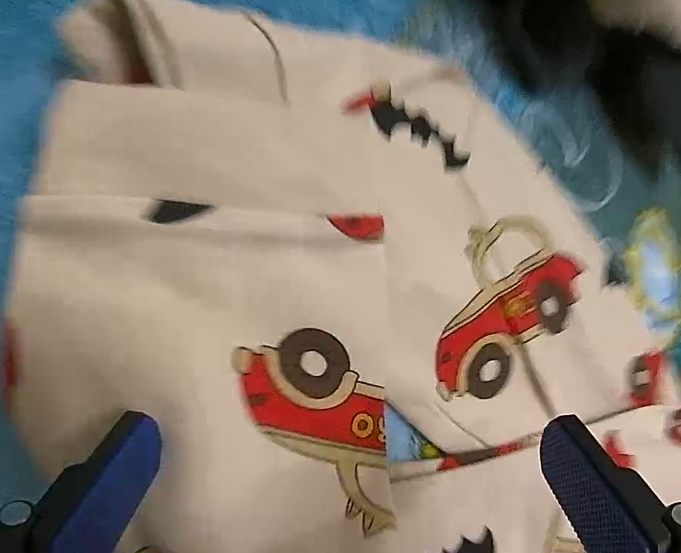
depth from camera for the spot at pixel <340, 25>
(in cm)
16.9 centimeters
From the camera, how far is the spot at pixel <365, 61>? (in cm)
16.7 centimeters
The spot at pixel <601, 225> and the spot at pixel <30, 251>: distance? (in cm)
24.7 centimeters
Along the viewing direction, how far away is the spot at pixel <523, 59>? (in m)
0.196 meters
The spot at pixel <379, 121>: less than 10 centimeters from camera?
no
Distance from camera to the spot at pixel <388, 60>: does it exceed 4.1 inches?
yes
